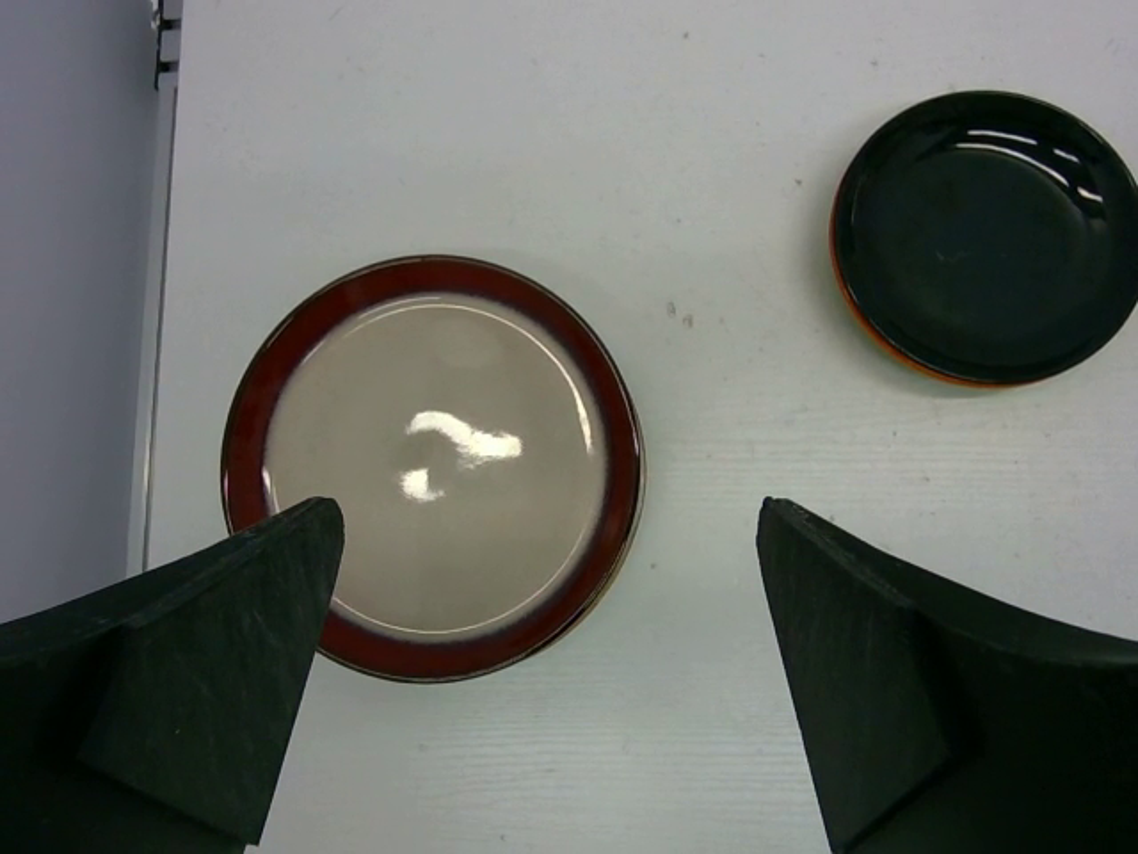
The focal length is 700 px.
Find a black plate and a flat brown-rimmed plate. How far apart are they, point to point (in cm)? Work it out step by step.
Black plate: at (987, 232), depth ≈ 34.7 cm
Flat brown-rimmed plate: at (432, 467), depth ≈ 35.6 cm
Gap in the image plane ≈ 30.5 cm
Depth gap = 35.6 − 34.7 = 0.9 cm
Total distance = √(gap in the image plane² + depth gap²) = √(30.5² + 0.9²) = 30.5 cm
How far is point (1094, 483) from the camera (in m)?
0.343
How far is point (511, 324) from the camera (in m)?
0.355
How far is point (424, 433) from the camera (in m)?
0.358
